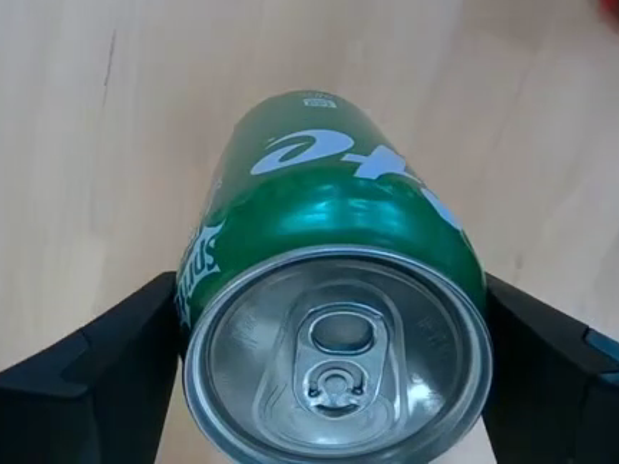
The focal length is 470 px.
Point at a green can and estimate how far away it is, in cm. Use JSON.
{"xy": [331, 324], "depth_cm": 8.0}
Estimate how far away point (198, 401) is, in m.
0.083
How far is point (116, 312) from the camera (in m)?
0.081
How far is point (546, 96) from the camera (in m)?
0.251
